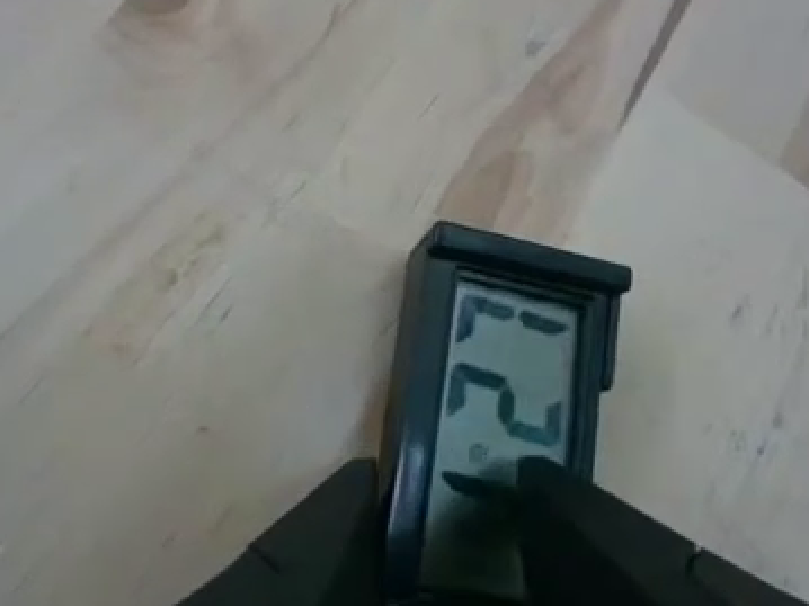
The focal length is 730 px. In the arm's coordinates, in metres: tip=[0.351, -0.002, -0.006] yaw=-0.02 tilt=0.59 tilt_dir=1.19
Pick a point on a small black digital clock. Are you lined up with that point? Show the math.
Small black digital clock: pixel (510, 404)
Where the gripper would land: (452, 483)
Offset right in the picture ≈ 0.010 m
Offset up in the picture ≈ 0.011 m
Picture right, in the arm's axes = (cos(yaw), sin(yaw)) = (cos(-0.02), sin(-0.02)) = (1.000, -0.020)
Picture up, in the arm's axes = (-sin(yaw), cos(yaw)) = (0.020, 1.000)
Move = offset right * picture right + offset up * picture up = 0.010 * (1.000, -0.020) + 0.011 * (0.020, 1.000) = (0.010, 0.011) m
Target = tip + move = (0.351, -0.002) + (0.010, 0.011) = (0.361, 0.009) m
Length of the move = sqrt(0.010^2 + 0.011^2) = 0.015 m
Lined up (within 0.02 m)? 0.015 < 0.02, so yes
